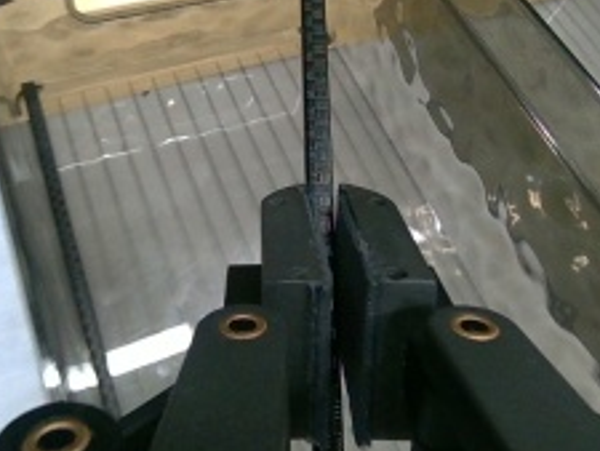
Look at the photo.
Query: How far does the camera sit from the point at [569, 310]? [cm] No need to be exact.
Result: 19
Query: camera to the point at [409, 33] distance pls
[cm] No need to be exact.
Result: 22
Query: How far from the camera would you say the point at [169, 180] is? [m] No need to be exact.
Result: 0.23
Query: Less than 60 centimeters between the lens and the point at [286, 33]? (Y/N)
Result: Y
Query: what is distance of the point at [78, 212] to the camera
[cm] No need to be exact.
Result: 22
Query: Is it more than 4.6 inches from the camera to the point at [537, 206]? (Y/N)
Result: Y
